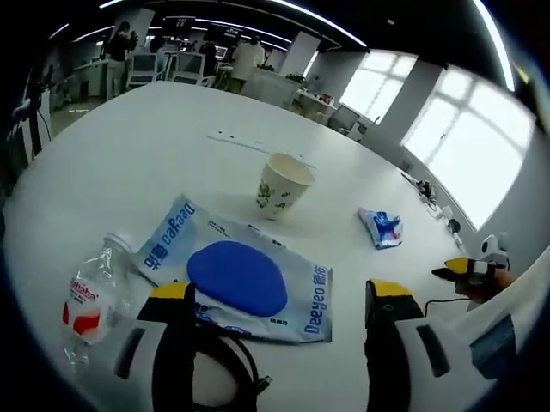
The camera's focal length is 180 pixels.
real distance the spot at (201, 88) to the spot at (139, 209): 80 centimeters.
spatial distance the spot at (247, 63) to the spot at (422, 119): 268 centimeters.
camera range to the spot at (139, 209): 18 centimeters.
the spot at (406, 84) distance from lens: 201 centimeters.
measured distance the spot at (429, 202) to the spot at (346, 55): 509 centimeters.
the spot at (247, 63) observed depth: 196 centimeters.
